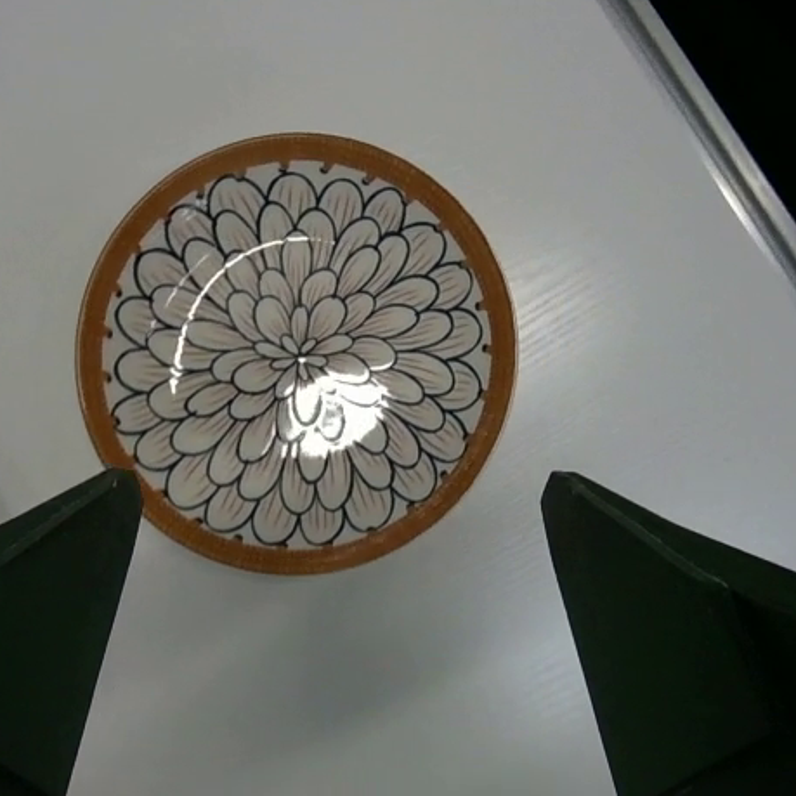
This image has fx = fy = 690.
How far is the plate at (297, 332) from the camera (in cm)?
32.4
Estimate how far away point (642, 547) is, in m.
0.100
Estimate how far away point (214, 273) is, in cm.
34.7
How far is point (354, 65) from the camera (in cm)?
35.9
